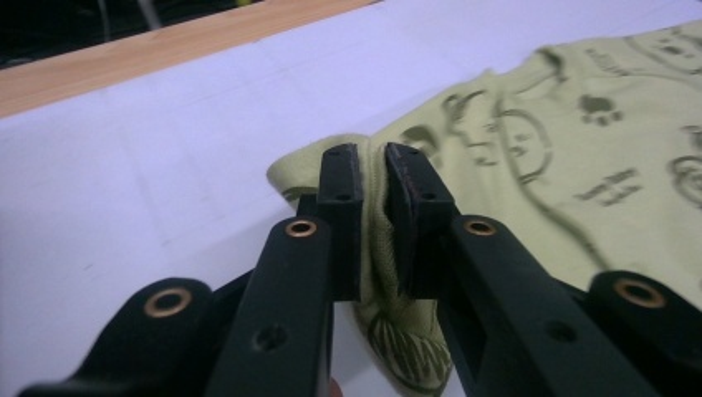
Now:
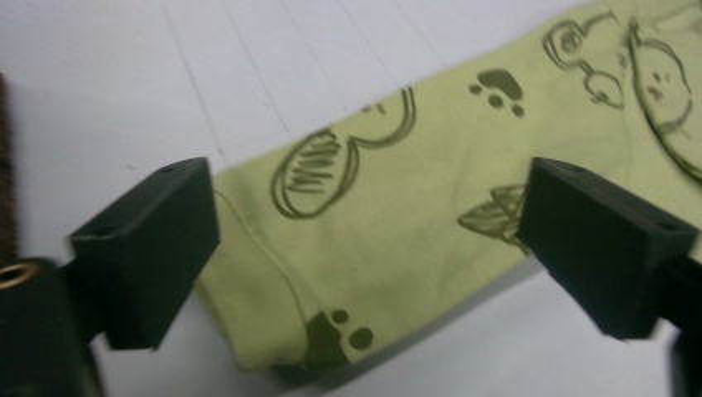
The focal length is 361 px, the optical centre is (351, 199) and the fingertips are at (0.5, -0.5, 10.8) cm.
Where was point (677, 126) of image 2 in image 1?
[537, 175]
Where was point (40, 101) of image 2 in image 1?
[13, 220]
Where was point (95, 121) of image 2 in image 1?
[59, 230]
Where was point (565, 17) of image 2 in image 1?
[449, 95]
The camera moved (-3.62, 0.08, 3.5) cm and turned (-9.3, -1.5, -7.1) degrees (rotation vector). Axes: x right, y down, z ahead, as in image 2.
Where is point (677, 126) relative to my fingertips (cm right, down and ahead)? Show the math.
In image 1: (537, 175)
Lens distortion: small
Without the rotation = (537, 175) rotated by (9.3, 1.5, 7.1) degrees = (558, 139)
Disparity in x = 558 − 677 = -119 px
Pixels from centre = 558 − 351 = 207 px
Depth = (focal length × move right − pixels from centre × move ahead) / disparity = (361 × (-3.62) − 207 × 3.5) / (-119) = (-1306.82 − 724.5) / (-119) = -2031.32 / (-119) = 17.1 cm
Right of the camera ≈ 15.6 cm
Down from the camera ≈ -3.5 cm
Offset = (right, down, depth) − fingertips = (15.6, -3.5, 17.1) − (0.5, -0.5, 10.8) = (15.1, -3.0, 6.3) cm
Between the fingers? no
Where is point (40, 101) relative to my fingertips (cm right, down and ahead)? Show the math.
In image 1: (13, 220)
Lens distortion: small
Without the rotation = (13, 220) rotated by (9.3, 1.5, 7.1) degrees = (30, 121)
Disparity in y = 121 − 101 = 20 px
Pixels from centre = 121 − 199 = -78 px
Depth = (focal length × move down − pixels from centre × move ahead) / disparity = (361 × 0.08 − (-78) × 3.5) / 20 = (28.88 − (-273)) / 20 = 301.88 / 20 = 15.1 cm
Right of the camera ≈ -13.2 cm
Down from the camera ≈ -4.1 cm
Offset = (right, down, depth) − fingertips = (-13.2, -4.1, 15.1) − (0.5, -0.5, 10.8) = (-13.7, -3.6, 4.3) cm
Between the fingers? no
